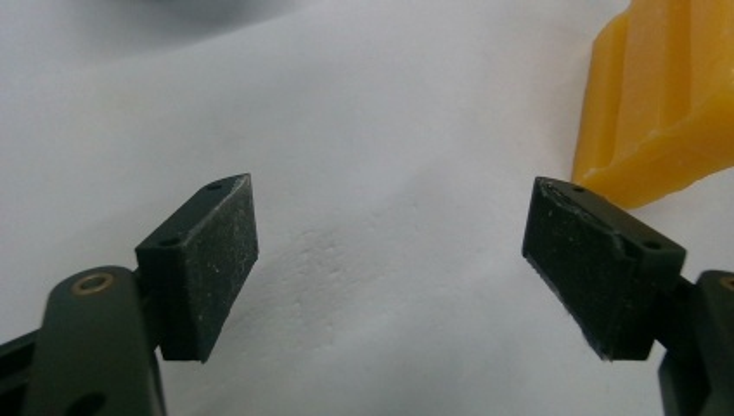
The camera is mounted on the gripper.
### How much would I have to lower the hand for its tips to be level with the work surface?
0.035 meters

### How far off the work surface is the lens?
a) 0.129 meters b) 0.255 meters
a

